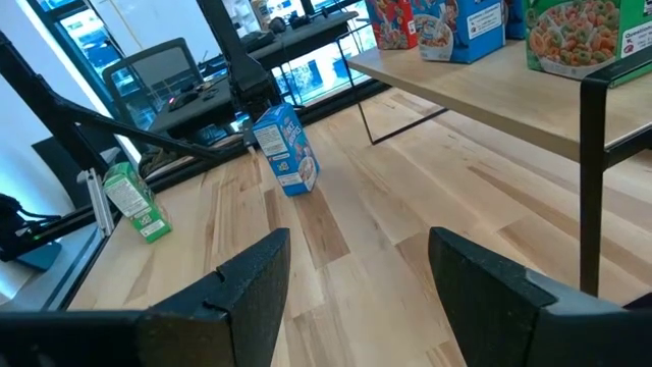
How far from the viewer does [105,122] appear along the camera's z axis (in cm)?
66.3

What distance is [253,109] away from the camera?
709 millimetres

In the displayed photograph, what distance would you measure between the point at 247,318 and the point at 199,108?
1.148 meters

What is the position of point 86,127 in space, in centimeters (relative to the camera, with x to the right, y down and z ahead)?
(-63.2, -14.3, 83.7)

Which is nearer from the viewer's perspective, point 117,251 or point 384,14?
point 384,14

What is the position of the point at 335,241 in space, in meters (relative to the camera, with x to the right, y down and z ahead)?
(0.003, 0.068, 0.393)

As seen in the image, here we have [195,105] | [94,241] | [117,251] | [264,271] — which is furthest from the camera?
[195,105]

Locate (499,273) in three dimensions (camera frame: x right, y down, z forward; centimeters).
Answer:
(3.6, 2.0, 7.1)

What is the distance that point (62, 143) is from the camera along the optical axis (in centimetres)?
65.5

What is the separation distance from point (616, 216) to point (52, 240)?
1.001 meters

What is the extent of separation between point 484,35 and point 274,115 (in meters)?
0.278

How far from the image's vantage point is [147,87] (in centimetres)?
168.5

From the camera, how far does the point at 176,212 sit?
2.044ft

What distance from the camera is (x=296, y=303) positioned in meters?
0.334

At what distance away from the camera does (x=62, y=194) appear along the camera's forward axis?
330.8 cm

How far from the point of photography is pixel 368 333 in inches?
10.98

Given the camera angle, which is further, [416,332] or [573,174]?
[573,174]

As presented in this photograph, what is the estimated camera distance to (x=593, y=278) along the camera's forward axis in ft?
0.621

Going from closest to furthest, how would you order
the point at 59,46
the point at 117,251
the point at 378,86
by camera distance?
the point at 117,251 → the point at 378,86 → the point at 59,46

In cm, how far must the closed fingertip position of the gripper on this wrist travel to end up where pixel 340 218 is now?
31.9

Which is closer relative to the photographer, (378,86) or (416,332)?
(416,332)

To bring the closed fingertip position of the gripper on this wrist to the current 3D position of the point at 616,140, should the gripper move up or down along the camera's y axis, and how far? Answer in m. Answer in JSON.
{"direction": "up", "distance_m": 0.038}

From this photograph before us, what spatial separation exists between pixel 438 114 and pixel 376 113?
14.5 centimetres

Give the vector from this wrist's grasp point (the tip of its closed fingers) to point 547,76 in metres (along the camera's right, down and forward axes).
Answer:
(0.134, -0.090, 0.112)

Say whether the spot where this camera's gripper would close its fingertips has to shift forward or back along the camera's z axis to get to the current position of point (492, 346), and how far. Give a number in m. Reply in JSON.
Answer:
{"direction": "back", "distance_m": 0.038}

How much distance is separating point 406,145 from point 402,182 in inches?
4.10

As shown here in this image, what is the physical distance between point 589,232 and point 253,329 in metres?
0.182
